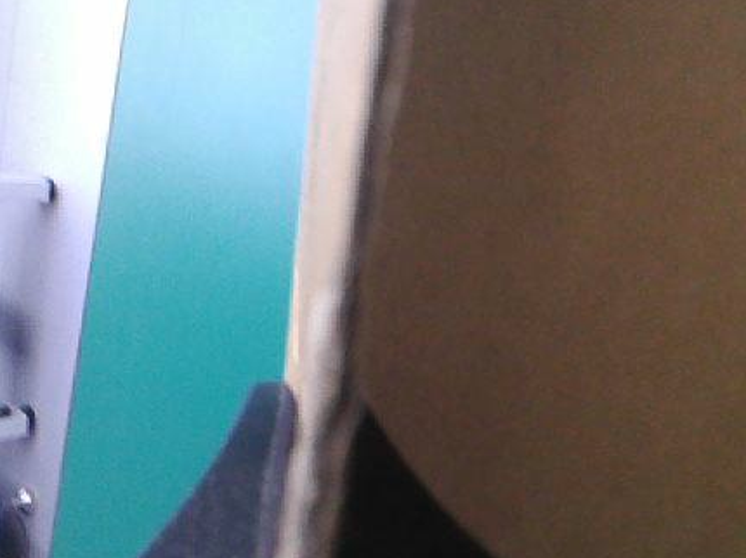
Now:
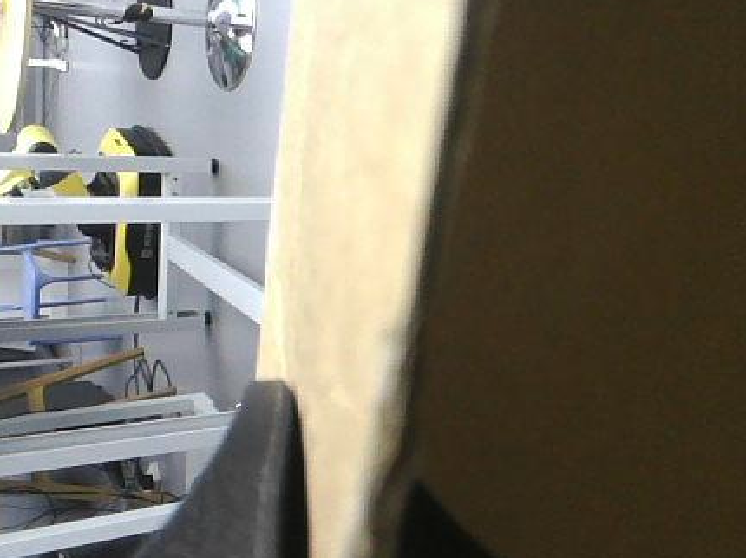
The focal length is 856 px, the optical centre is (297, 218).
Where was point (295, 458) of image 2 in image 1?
on the gripper
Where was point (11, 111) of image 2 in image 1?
out of view
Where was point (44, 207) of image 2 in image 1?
out of view
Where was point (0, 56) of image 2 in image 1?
out of view
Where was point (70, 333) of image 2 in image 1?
out of view
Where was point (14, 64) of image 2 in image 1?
out of view
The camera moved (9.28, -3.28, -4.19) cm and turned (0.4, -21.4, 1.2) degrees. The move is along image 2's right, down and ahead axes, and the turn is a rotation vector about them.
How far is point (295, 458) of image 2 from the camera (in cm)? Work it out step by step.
Match in image 1: it moves with the camera, so can't triangulate
Depth: about 10.0 cm
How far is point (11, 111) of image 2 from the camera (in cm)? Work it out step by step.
Match in image 1: out of view, so can't triangulate
Depth: about 294.8 cm
